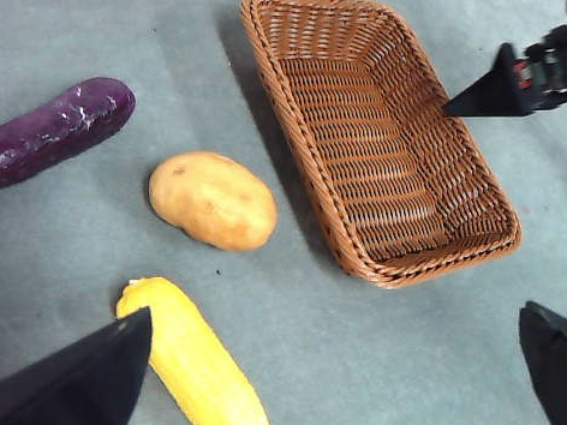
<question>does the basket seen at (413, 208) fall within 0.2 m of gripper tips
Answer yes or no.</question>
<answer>no</answer>
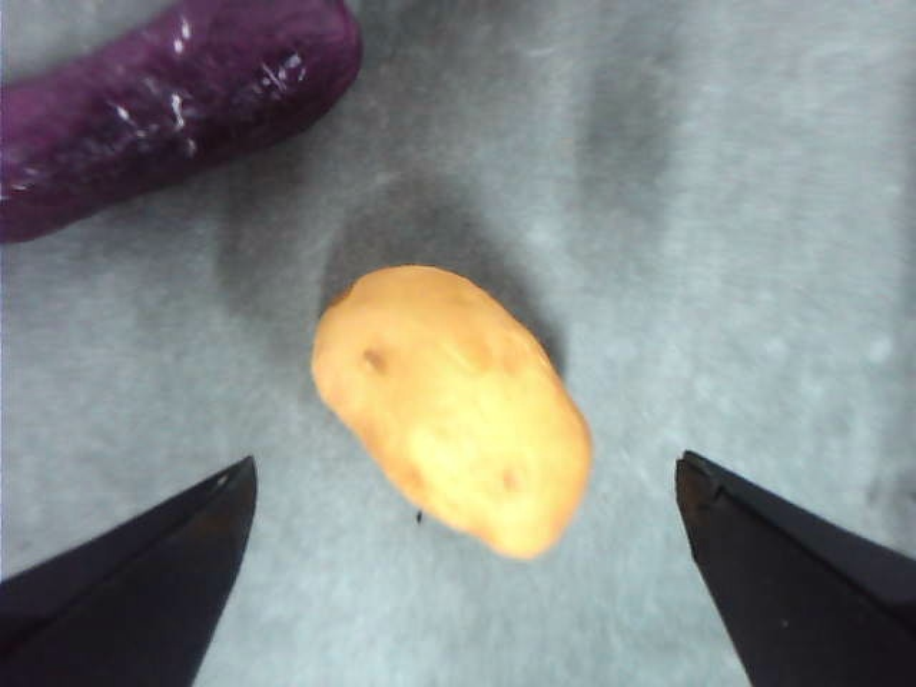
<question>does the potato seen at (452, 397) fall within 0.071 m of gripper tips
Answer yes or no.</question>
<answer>yes</answer>
